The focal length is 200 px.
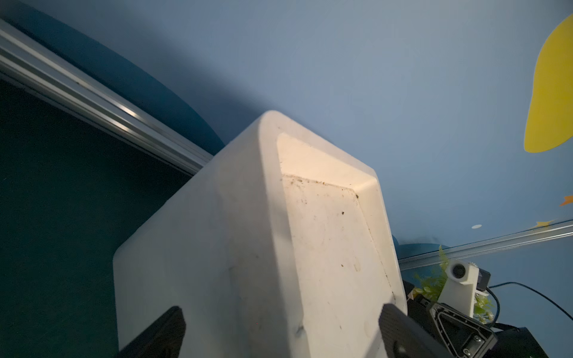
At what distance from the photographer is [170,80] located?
10.52 inches

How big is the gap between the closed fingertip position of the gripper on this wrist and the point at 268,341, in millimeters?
21

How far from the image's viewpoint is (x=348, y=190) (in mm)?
313

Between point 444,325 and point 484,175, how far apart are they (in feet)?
1.110

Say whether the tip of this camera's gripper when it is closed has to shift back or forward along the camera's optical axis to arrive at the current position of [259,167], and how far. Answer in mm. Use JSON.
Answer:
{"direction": "forward", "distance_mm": 19}

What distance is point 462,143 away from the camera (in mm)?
359

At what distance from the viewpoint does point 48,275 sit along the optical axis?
0.693 ft

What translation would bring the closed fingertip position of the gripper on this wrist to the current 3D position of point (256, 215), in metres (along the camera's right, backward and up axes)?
(-0.015, -0.017, 0.039)

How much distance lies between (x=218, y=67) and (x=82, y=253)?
26.6 cm

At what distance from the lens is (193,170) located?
1.051 feet

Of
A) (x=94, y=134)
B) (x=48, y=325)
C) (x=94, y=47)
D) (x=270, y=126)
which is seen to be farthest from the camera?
(x=94, y=134)

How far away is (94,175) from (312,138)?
0.298 metres

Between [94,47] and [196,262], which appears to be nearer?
[196,262]

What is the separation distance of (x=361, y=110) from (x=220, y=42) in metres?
0.213

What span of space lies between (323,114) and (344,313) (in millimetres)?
253

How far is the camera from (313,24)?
222mm

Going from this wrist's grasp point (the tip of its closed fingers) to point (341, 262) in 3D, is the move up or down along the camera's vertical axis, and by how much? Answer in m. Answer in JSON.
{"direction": "down", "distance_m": 0.021}

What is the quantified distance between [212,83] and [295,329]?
28.5 centimetres

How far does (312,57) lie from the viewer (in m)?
0.247

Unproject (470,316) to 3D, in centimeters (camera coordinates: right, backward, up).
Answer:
(26.1, -27.7, -15.9)

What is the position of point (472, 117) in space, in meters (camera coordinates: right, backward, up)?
(0.301, -0.318, 0.114)

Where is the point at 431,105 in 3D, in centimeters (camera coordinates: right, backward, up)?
(22.4, -30.1, 12.5)

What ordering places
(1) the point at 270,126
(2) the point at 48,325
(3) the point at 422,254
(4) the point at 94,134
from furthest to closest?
(3) the point at 422,254, (4) the point at 94,134, (2) the point at 48,325, (1) the point at 270,126

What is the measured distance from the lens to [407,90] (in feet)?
0.928

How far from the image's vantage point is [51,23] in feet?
0.707

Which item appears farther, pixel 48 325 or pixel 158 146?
pixel 158 146

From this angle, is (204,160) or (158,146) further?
(204,160)
